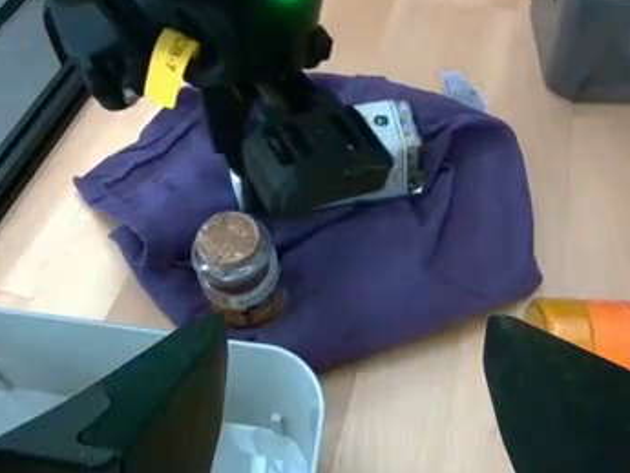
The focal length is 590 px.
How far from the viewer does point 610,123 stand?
0.39 m

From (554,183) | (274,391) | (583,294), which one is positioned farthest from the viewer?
(554,183)

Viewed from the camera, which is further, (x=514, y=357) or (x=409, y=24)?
(x=409, y=24)

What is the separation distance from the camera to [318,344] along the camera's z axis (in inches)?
11.40

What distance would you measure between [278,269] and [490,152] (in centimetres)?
14.3

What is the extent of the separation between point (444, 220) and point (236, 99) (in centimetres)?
13.5

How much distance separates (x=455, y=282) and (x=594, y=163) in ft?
0.47

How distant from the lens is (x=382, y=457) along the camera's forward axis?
0.28 meters

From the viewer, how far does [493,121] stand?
35.6 centimetres

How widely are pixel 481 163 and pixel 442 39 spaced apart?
0.481ft

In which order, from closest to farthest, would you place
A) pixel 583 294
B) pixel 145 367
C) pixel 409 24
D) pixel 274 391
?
pixel 145 367 < pixel 274 391 < pixel 583 294 < pixel 409 24

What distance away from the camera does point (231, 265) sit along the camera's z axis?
27.3cm

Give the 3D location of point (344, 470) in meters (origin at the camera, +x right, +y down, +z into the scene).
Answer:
(0.013, 0.109, 0.275)

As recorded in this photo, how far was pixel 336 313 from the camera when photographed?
294 millimetres

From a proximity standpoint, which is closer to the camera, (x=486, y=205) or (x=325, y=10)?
(x=486, y=205)

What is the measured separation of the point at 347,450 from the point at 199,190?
0.17m

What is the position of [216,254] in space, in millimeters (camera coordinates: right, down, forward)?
(-46, 9, 275)

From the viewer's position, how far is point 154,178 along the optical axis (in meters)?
0.37

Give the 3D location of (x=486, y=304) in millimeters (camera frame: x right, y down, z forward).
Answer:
(86, 34, 303)

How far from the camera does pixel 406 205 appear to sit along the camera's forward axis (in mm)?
336

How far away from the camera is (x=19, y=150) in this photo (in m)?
0.38

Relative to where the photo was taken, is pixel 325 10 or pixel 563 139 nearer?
pixel 563 139

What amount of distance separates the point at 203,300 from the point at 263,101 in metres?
0.12
